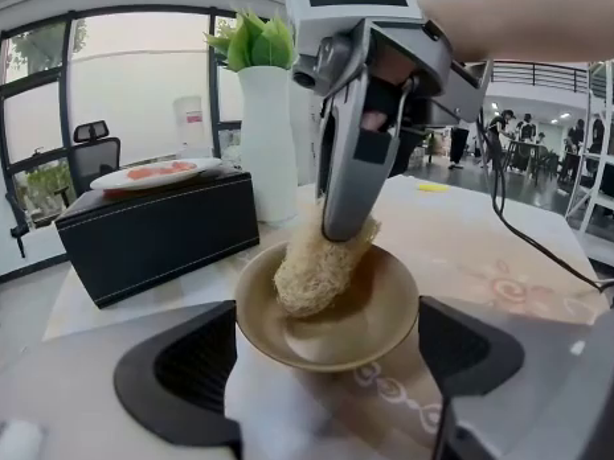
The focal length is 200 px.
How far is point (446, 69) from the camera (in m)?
0.103
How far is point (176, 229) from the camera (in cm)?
17.0
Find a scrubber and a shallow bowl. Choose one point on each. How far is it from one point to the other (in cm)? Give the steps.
Scrubber: at (307, 266), depth ≈ 13.8 cm
Shallow bowl: at (361, 325), depth ≈ 13.5 cm
Offset in the image plane ≈ 6.2 cm
Depth offset = 13.8 − 13.5 = 0.3 cm
Total distance = √(offset in the image plane² + depth offset²) = √(6.2² + 0.3²) = 6.2 cm
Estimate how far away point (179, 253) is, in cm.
17.6
